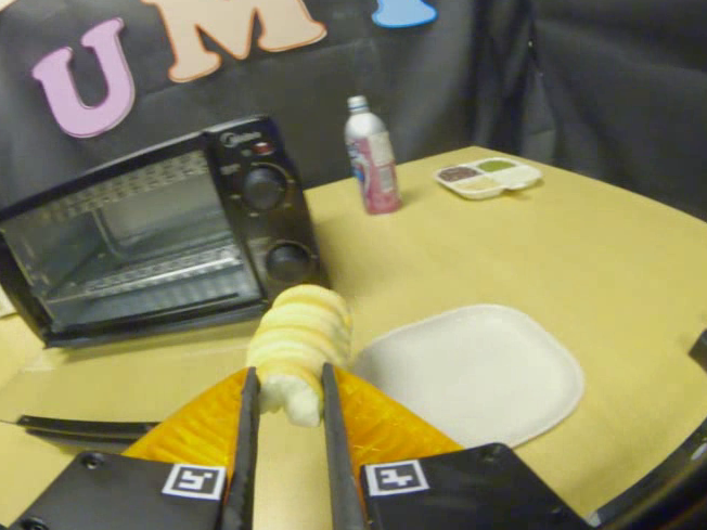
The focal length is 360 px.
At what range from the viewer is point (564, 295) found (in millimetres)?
291

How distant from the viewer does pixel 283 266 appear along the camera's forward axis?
0.967 feet

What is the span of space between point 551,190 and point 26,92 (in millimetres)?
1205

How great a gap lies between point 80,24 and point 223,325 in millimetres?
888

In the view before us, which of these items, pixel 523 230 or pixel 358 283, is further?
pixel 523 230

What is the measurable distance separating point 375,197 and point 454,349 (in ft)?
1.11

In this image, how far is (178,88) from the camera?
60.7 centimetres

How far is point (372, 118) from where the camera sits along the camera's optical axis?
0.48 m

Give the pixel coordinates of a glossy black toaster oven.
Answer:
(155, 230)

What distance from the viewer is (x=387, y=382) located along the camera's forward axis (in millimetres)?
239

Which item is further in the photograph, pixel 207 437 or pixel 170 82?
pixel 170 82

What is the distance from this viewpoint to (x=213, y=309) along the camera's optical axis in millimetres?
311

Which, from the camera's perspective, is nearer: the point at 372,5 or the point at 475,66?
the point at 372,5

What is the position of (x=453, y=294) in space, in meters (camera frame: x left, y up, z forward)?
(-0.096, -0.033, 0.331)

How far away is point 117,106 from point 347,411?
0.85 m

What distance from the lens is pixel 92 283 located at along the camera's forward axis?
0.33m

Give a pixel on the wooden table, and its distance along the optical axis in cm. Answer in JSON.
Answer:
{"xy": [567, 262], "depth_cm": 33.6}

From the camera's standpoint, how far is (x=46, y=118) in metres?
0.56

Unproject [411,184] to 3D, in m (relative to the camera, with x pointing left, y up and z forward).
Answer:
(-0.116, 0.174, 0.666)
